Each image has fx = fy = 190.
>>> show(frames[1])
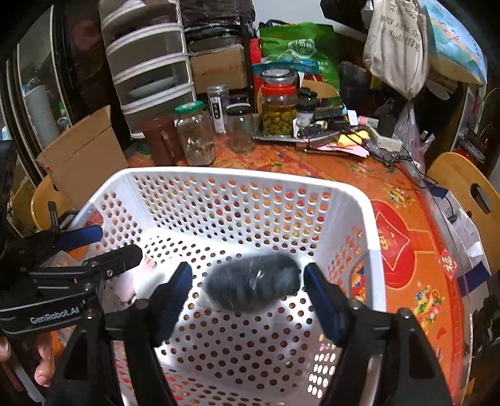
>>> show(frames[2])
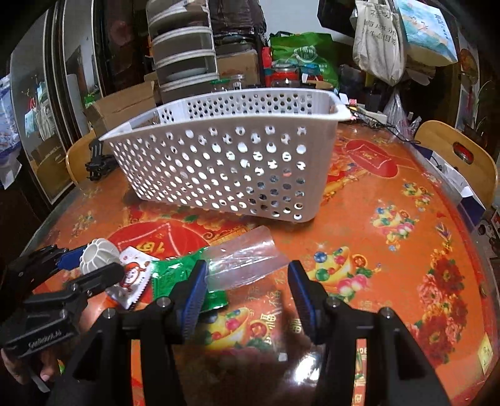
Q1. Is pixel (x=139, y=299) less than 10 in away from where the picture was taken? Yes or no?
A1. yes

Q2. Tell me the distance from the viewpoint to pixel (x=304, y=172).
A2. about 5.9 in

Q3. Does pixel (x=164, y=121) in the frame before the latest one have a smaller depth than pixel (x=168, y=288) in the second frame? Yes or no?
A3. no

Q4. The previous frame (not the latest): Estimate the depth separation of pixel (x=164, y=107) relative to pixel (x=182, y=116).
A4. about 3.3 in

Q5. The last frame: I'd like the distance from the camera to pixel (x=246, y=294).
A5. about 6.3 in

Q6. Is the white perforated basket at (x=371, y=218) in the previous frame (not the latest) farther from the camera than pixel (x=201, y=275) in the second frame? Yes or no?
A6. yes

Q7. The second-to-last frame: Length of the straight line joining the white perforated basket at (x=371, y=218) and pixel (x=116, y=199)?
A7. about 11.6 in

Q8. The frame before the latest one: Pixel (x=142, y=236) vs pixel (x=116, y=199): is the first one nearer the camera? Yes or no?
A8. no

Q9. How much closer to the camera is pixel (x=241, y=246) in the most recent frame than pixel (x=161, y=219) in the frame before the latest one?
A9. 5.4 in

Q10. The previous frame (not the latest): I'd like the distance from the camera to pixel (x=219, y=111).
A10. about 18.4 in

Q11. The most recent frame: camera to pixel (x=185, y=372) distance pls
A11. about 4.2 in

